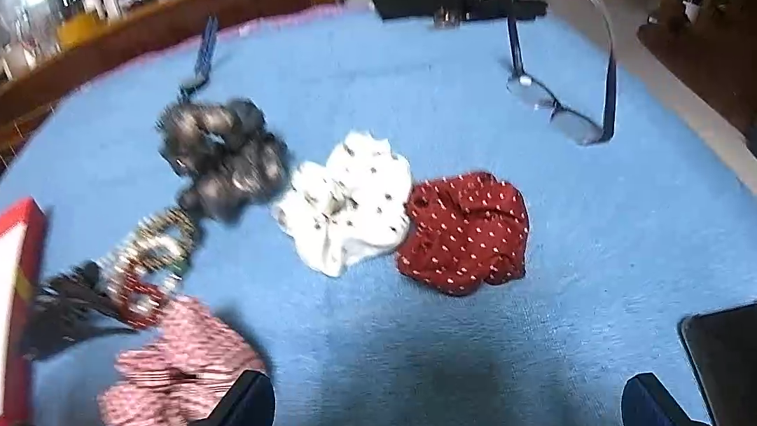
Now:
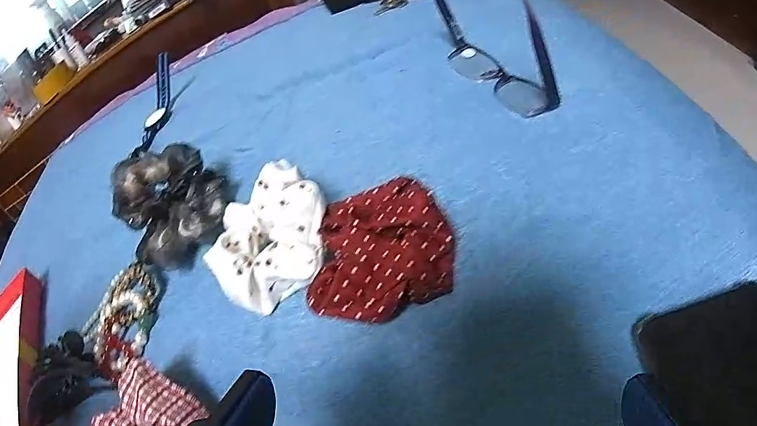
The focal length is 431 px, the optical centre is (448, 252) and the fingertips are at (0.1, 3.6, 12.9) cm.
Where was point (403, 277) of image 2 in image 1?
[496, 252]
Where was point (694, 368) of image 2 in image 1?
[725, 366]
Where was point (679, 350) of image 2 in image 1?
[714, 348]
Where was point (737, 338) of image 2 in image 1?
out of view
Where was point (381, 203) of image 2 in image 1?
[466, 188]
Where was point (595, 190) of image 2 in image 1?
[643, 212]
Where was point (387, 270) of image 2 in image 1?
[480, 244]
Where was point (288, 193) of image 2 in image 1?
[379, 162]
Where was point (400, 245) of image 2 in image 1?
[490, 225]
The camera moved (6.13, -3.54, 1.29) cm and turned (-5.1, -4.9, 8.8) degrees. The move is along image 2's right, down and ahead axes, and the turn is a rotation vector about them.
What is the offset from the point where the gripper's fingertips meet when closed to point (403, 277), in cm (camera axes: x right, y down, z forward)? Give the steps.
Match in image 1: (496, 252)
Lens distortion: small
With the camera's turn undone = (496, 252) rotated by (5.1, 4.9, -8.8) degrees = (530, 203)
Shift in x = 530 - 403 = 127 px
Pixels from centre = 530 - 448 = 82 px
Depth = (focal length × move right - pixels from centre × move ahead) / shift = (431 × 6.13 - 82 × 1.29) / 127 = (2642.03 - 105.78) / 127 = 2536.25 / 127 = 20.0 cm
Right of the camera = (x - centre x) × depth / focal length = (403 - 448) × 20.0 / 431 = -2.1 cm
Down from the camera = (y - centre y) × depth / focal length = (277 - 252) × 20.0 / 431 = 1.2 cm
Offset = (right, down, depth) - fingertips = (-2.1, 1.2, 20.0) - (0.1, 3.6, 12.9) = (-2.2, -2.4, 7.1) cm
Between the fingers? no
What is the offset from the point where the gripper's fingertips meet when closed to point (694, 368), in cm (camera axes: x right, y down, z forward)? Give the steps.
Match in image 1: (725, 366)
Lens distortion: too large to triangulate
Depth ≈ 16.4 cm
Right of the camera ≈ 10.9 cm
Down from the camera ≈ 5.2 cm
Offset = (right, down, depth) - fingertips = (10.9, 5.2, 16.4) - (0.1, 3.6, 12.9) = (10.8, 1.6, 3.5) cm
Between the fingers? no
